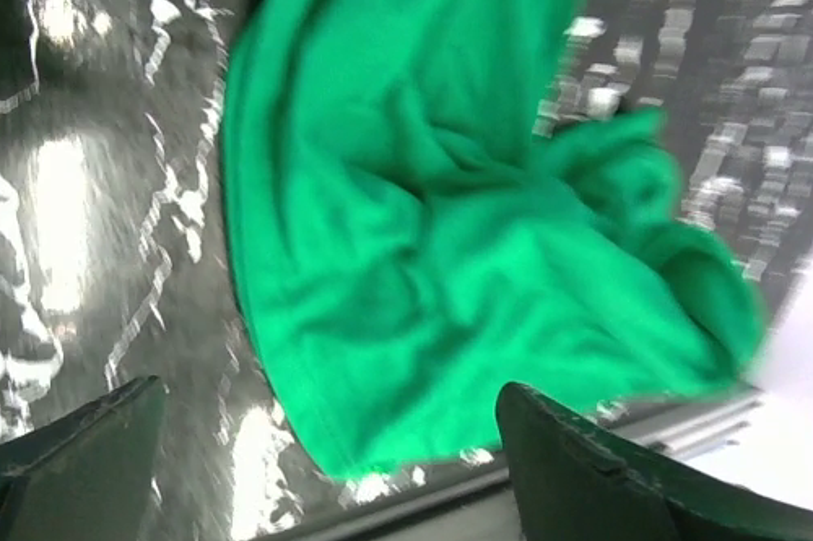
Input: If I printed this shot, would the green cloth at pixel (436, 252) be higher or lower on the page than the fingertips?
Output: Higher
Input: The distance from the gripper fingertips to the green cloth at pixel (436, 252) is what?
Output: Approx. 0.145 metres
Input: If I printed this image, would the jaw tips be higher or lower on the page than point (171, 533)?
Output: Higher
